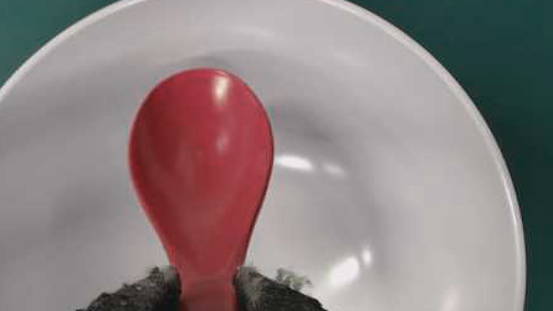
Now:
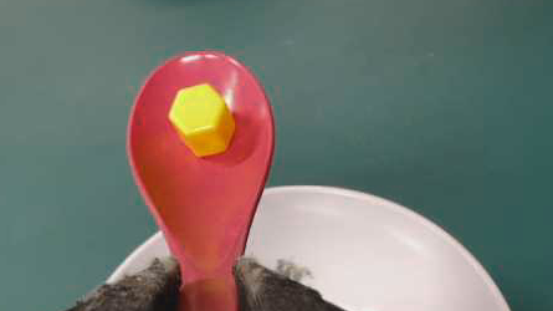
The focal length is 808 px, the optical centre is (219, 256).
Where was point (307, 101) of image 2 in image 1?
out of view
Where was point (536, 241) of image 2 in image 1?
[535, 38]
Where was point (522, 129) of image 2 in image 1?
out of view
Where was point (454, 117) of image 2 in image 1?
out of view
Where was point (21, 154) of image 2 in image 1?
out of view
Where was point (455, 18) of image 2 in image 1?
out of view
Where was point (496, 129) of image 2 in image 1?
out of view
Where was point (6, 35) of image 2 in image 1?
out of view
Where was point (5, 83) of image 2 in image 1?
out of view
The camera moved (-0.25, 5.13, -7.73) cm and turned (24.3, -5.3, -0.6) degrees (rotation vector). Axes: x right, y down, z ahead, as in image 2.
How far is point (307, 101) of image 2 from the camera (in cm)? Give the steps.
In image 1: out of view, so can't triangulate
Depth by eye ≈ 42.4 cm
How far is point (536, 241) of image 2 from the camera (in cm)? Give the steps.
In image 1: (535, 38)
Lens distortion: small
Corrected for the turn = (535, 38) rotated by (-24.3, 5.3, 0.6) degrees = (618, 389)
Shift in y = 389 − 241 = 148 px
Pixels from centre = 389 − 256 = 133 px
Depth = (focal length × move down − pixels from centre × move ahead) ÷ shift = (808 × 5.13 − 133 × (-7.73)) ÷ 148 = (4145.04 − (-1028.09)) ÷ 148 = 5173.13 ÷ 148 = 35.0 cm
